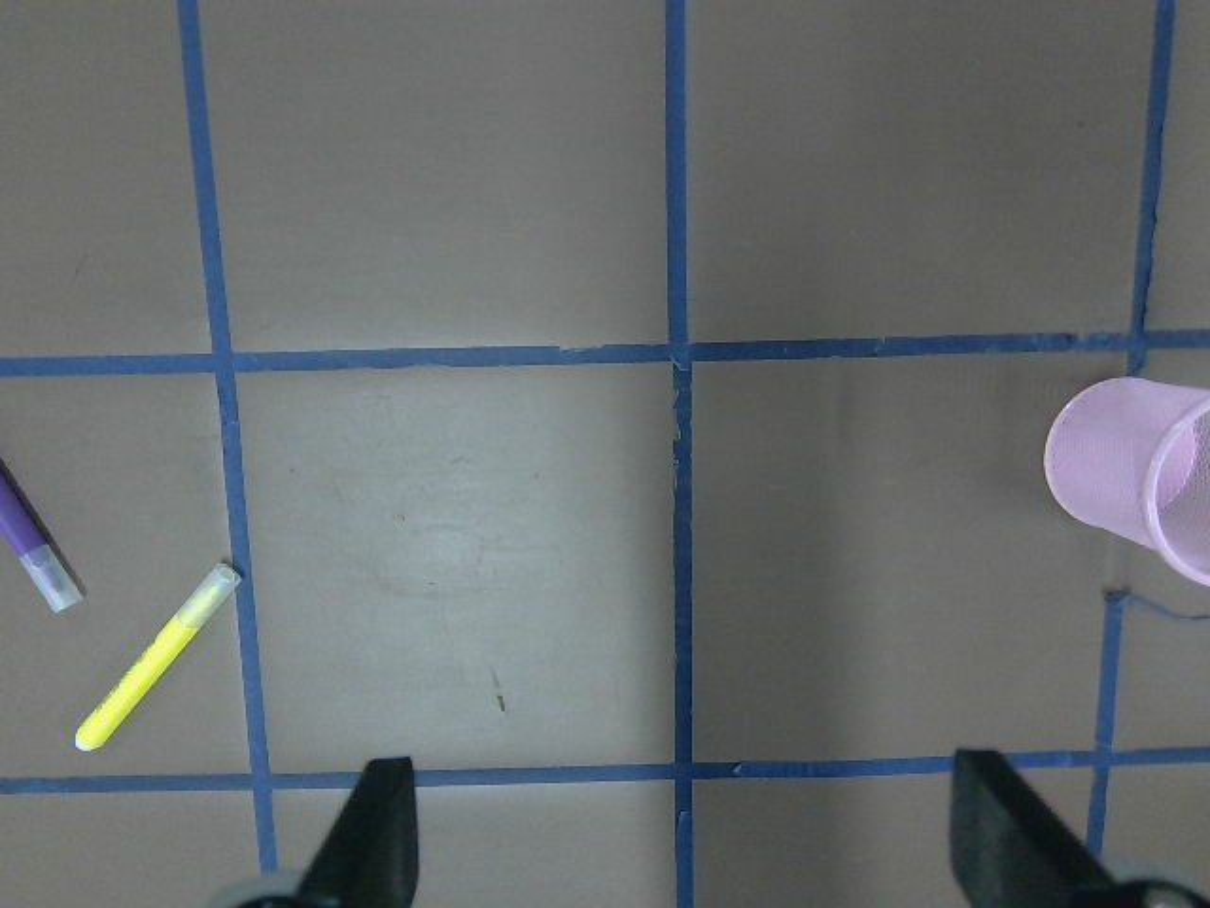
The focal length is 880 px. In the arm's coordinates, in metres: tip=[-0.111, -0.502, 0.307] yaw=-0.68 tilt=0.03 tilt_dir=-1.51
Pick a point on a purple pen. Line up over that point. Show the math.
Purple pen: at (36, 545)
Spot straight below the gripper: (626, 486)
Gap right in the image ≈ -0.318 m
Gap up in the image ≈ -0.023 m
Image right, in the arm's axes = (cos(yaw), sin(yaw)) = (cos(-0.68), sin(-0.68)) = (0.778, -0.629)
Image up, in the arm's axes = (-sin(yaw), cos(yaw)) = (0.629, 0.778)
Move = gap right × image right + gap up × image up = -0.318 × (0.778, -0.629) + (-0.023) × (0.629, 0.778) = (-0.262, 0.182) m
New position = tip + move = (-0.111, -0.502) + (-0.262, 0.182) = (-0.373, -0.320) m
Distance to move = √((-0.262)² + 0.182²) = 0.319 m
Already lined up (within 0.02 m)? 0.319 ≥ 0.02, so no
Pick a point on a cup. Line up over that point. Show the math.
Cup: at (1135, 473)
Spot straight below the gripper: (626, 486)
Gap right in the image ≈ 0.222 m
Gap up in the image ≈ 0.015 m
Image right, in the arm's axes = (cos(yaw), sin(yaw)) = (cos(-0.68), sin(-0.68)) = (0.778, -0.629)
Image up, in the arm's axes = (-sin(yaw), cos(yaw)) = (0.629, 0.778)
Move = gap right × image right + gap up × image up = 0.222 × (0.778, -0.629) + 0.015 × (0.629, 0.778) = (0.182, -0.128) m
New position = tip + move = (-0.111, -0.502) + (0.182, -0.128) = (0.071, -0.630) m
Distance to move = √(0.182² + (-0.128)²) = 0.223 m
Already lined up (within 0.02 m)? 0.223 ≥ 0.02, so no
